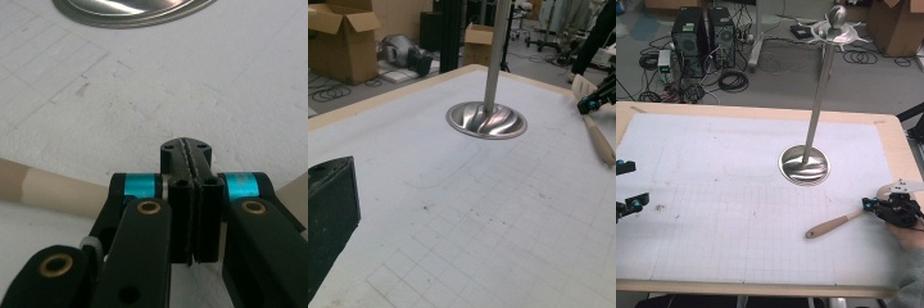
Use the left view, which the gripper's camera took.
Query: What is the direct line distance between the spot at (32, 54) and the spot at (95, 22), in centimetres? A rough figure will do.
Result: ~5 cm
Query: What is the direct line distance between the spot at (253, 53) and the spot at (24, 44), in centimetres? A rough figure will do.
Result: ~15 cm
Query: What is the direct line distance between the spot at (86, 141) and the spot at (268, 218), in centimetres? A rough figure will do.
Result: ~10 cm
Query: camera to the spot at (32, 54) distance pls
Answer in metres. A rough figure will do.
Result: ~0.18 m
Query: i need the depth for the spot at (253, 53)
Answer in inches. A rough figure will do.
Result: ~6 in
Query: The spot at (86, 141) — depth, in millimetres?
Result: ~137 mm
